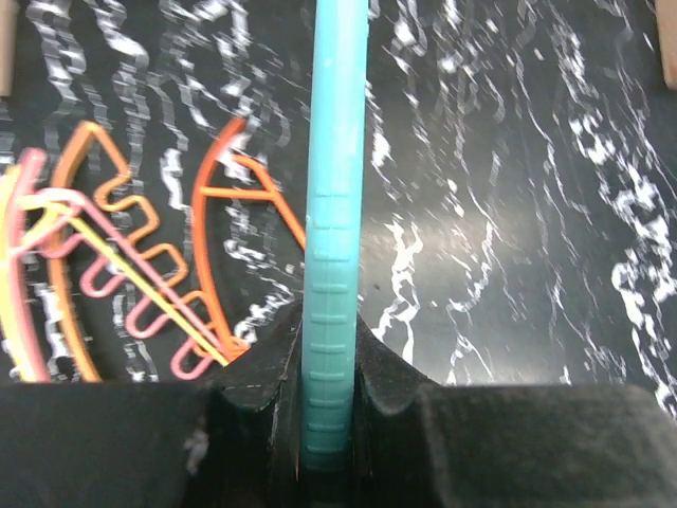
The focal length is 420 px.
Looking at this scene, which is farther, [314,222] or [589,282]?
[589,282]

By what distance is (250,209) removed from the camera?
0.347 metres

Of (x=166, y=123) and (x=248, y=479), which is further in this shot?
(x=166, y=123)

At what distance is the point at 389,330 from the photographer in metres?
0.339

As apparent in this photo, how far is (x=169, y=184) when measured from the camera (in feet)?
1.140

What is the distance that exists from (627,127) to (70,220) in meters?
0.472

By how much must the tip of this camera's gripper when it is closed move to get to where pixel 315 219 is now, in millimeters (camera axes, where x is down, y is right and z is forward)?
(-27, -1, -61)

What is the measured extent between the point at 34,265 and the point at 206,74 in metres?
0.215

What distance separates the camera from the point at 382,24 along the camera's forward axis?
36.7 centimetres

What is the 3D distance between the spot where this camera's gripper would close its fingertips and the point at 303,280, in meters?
0.193

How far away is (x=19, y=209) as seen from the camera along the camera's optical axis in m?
0.311

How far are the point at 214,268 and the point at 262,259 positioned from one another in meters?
0.041

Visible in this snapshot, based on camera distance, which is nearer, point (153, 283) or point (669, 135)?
point (153, 283)

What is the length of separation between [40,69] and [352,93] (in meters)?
0.395

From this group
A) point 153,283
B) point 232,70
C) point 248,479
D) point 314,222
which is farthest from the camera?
point 232,70

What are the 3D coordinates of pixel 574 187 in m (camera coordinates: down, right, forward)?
(-0.060, 0.211, 0.355)

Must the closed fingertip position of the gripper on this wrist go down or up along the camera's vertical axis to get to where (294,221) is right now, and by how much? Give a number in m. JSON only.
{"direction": "up", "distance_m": 0.047}

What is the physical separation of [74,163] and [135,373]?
18.1 centimetres

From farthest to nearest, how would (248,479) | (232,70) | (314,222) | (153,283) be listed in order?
(232,70)
(153,283)
(314,222)
(248,479)

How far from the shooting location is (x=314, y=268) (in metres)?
0.089

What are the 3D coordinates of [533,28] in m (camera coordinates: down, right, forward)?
(-0.206, 0.183, 0.370)

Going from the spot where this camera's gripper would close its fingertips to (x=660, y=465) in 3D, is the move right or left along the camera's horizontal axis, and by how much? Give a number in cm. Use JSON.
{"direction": "right", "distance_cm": 2.6}

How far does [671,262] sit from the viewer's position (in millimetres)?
350

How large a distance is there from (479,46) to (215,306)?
321 mm

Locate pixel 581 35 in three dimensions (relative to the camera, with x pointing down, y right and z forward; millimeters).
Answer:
(-200, 226, 370)

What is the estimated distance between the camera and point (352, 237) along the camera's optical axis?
8.9cm

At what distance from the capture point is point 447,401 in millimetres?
33
